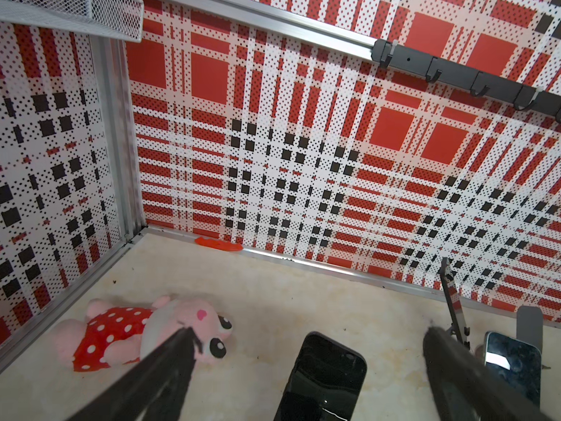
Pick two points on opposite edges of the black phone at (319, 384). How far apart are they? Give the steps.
Physical size ≈ 7.3 cm
Edges: (290, 374), (357, 398)
Size in pixels = √((357 − 290)² + (398 − 374)²) = 71 px
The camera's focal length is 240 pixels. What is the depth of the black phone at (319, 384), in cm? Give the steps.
Distance = focal length × physical size / size in pixels = 240 × 7.3 / 71 = 24.7 cm
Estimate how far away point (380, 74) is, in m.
0.44
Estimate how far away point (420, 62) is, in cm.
39.1
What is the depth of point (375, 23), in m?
0.40
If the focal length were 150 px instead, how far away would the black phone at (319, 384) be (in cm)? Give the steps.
Distance = focal length × physical size / size in pixels = 150 × 7.3 / 71 = 15.4 cm
